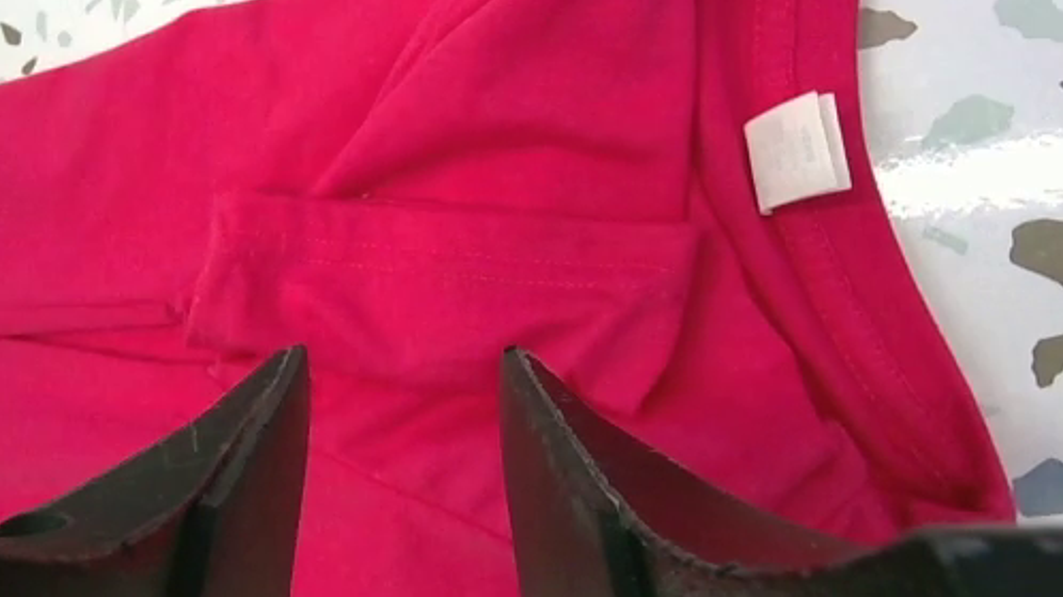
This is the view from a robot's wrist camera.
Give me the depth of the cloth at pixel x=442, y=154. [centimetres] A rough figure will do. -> 26
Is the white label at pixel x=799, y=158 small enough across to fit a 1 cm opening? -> Nope
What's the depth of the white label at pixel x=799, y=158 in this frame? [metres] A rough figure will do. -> 0.21
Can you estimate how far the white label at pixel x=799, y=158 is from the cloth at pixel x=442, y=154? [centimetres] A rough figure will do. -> 10
